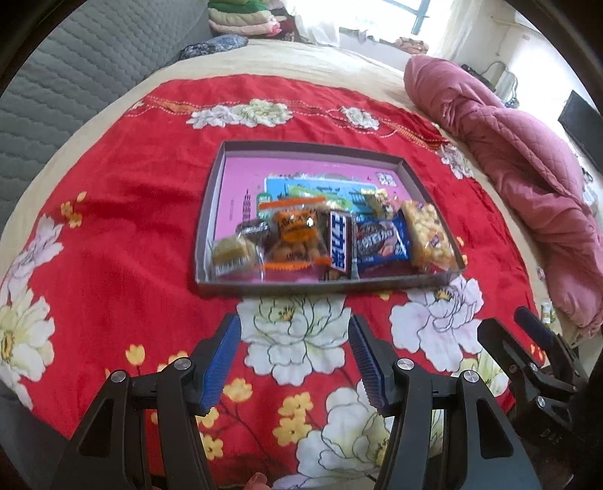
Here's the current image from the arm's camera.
[request] Tell me how far it is between the spot at pixel <126, 169> and the red cloth @ <124, 241>. Tell me briefly.
[reply] Looks like 5.0 inches.
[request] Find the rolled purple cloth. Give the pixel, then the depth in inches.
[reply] This photo doesn't show any rolled purple cloth.
[request] How far off is the shallow box @ <211, 211> from whoever took this picture? Tell me briefly.
[reply] About 9.5 inches.
[request] I'd like the distance from the camera to the spot at pixel <292, 58>. Answer in a sentence.
[reply] The spot at pixel <292, 58> sits about 29.4 inches away.
